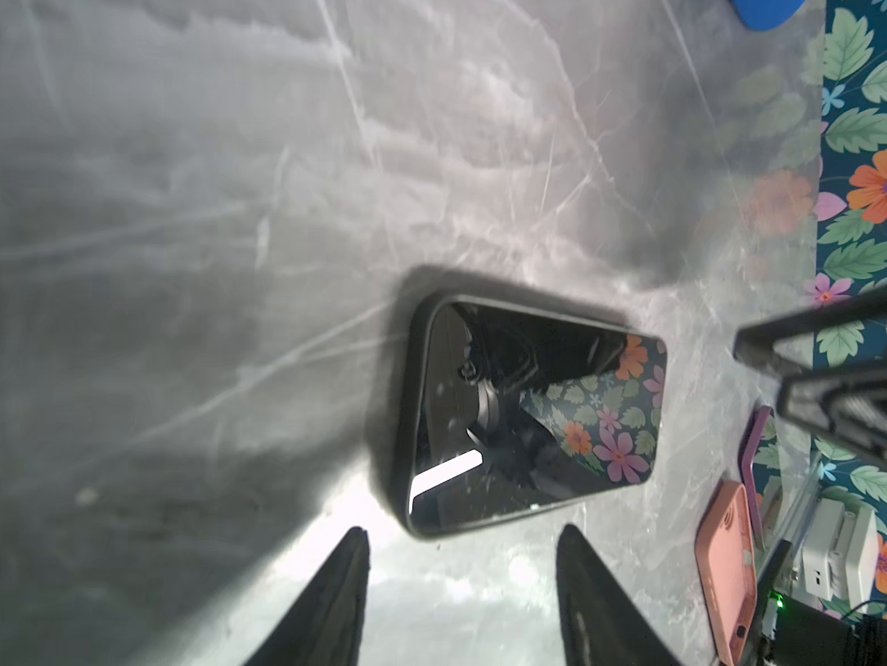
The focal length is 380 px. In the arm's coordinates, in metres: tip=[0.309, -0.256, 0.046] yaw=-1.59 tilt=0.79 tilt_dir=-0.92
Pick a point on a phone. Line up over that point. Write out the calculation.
Phone: pixel (534, 397)
Going straight down, the gripper lands at: (408, 511)
Offset right in the picture ≈ 0.052 m
Offset up in the picture ≈ 0.027 m
Picture right, in the arm's axes = (cos(yaw), sin(yaw)) = (cos(-1.59), sin(-1.59)) = (-0.019, -1.000)
Picture up, in the arm's axes = (-sin(yaw), cos(yaw)) = (1.000, -0.019)
Move = offset right · picture right + offset up · picture up = 0.052 · (-0.019, -1.000) + 0.027 · (1.000, -0.019) = (0.026, -0.053) m
Goal = tip + move = (0.309, -0.256) + (0.026, -0.053) = (0.335, -0.309) m
Length of the move = √(0.026² + (-0.053)²) = 0.059 m
Lined up already (within 0.02 m)? 0.059 ≥ 0.02, so no
